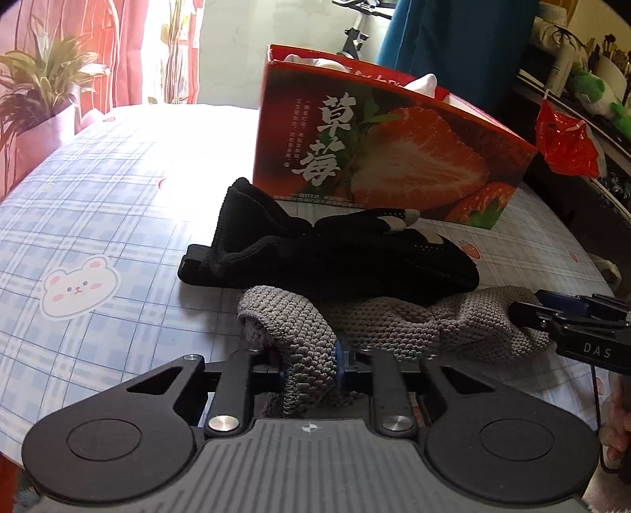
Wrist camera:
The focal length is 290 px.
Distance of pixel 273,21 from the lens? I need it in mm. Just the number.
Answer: 1428
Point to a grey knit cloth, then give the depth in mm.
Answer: 394,328, 157 millimetres
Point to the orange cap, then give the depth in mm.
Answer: Can't see any orange cap
